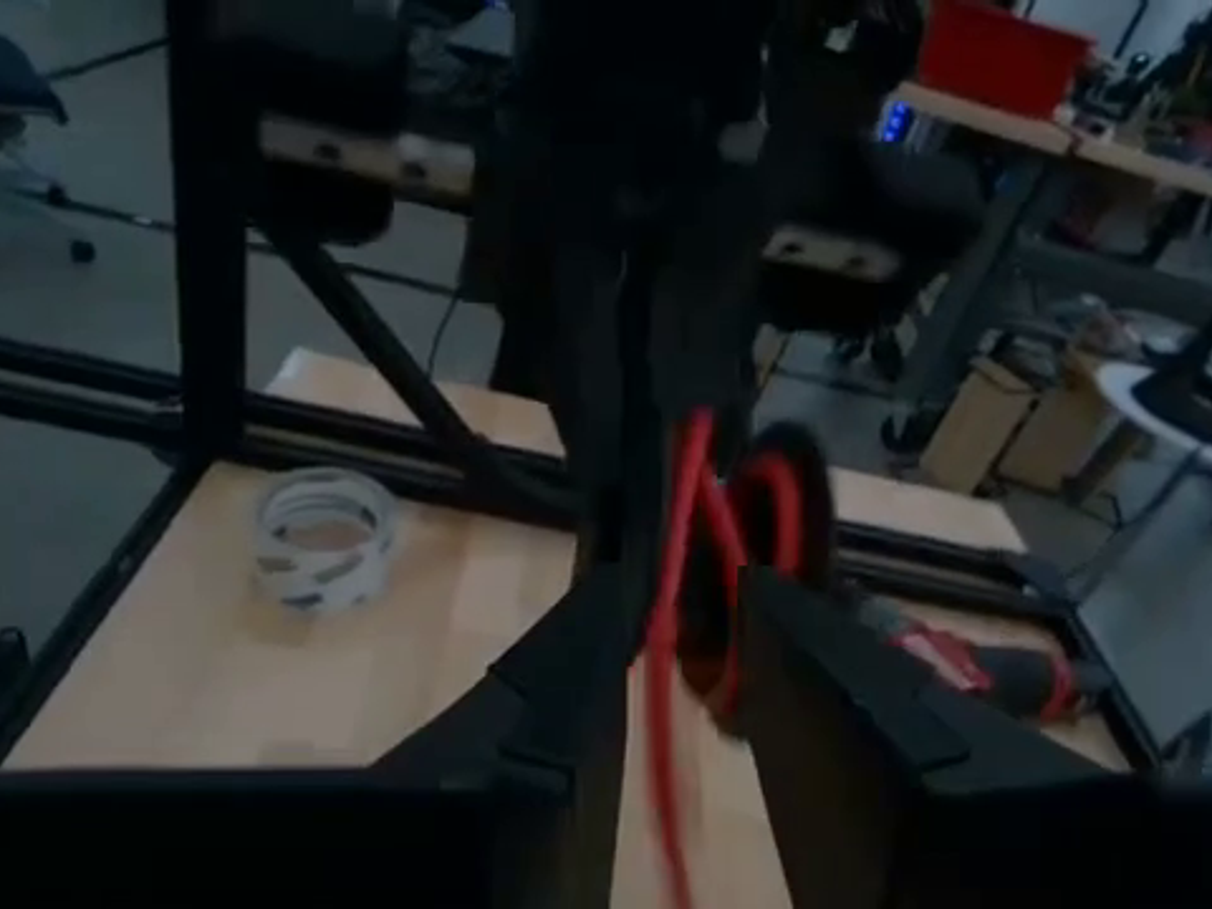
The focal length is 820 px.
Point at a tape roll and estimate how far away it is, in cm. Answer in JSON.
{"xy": [324, 576], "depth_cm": 52.5}
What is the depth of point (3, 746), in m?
0.418
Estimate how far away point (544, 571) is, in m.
0.623
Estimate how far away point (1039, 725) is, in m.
0.615
